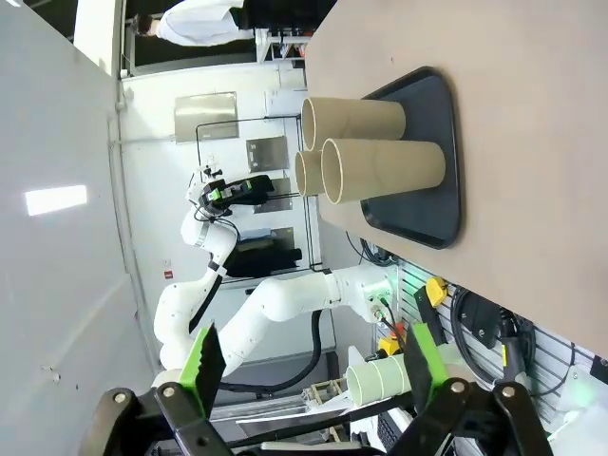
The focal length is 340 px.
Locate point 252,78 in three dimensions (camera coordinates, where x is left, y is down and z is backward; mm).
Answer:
(689, -2043, -4086)

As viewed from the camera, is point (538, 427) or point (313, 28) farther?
point (313, 28)

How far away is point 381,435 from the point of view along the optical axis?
3.120 feet

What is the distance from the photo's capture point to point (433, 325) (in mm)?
766

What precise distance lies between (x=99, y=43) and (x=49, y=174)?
2.375 meters

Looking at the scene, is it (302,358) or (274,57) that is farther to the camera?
(302,358)

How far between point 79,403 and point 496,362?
110.62 inches

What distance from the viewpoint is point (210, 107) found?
4.024 meters

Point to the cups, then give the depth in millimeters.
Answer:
[385, 169], 416 millimeters

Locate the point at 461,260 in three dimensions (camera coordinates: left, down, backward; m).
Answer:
(-0.214, 0.033, -0.442)

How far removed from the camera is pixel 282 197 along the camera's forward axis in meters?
4.152

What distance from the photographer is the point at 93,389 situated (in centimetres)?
235.8

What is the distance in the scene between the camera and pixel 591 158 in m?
0.219

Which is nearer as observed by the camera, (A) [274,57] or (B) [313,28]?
(B) [313,28]

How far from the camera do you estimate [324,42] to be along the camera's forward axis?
2.766 ft

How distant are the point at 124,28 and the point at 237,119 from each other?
92.29 inches

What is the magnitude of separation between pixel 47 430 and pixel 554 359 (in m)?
2.583

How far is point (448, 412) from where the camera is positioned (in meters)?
0.084
